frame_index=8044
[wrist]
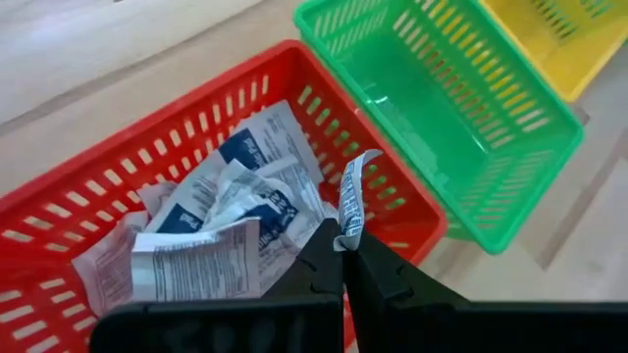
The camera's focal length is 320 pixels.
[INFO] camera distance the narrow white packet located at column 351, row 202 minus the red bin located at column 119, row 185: -3 centimeters
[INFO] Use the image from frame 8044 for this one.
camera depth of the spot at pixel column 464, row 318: 4 centimeters
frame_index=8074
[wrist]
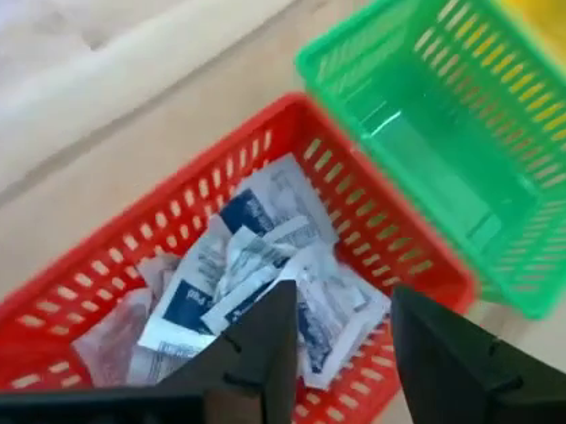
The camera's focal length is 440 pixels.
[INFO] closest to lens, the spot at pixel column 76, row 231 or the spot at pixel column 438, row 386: The spot at pixel column 438, row 386
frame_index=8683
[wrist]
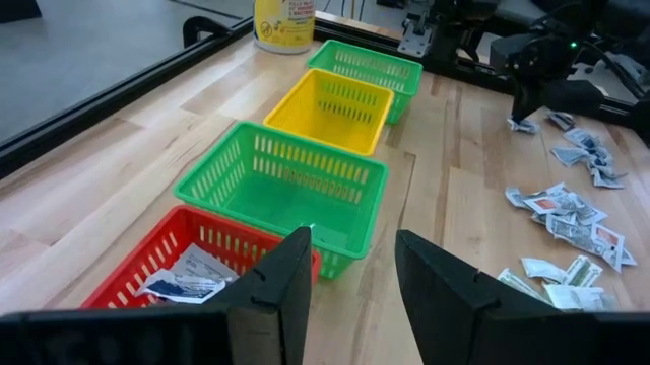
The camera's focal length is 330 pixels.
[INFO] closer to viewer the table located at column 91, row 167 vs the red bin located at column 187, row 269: The red bin
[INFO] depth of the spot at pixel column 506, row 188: 40 centimeters
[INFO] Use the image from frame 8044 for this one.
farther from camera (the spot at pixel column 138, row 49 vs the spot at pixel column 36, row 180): The spot at pixel column 138, row 49
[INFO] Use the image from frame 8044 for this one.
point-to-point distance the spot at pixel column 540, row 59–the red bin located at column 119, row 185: 34 centimeters
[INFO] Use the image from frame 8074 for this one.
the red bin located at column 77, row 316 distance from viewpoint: 18 centimeters
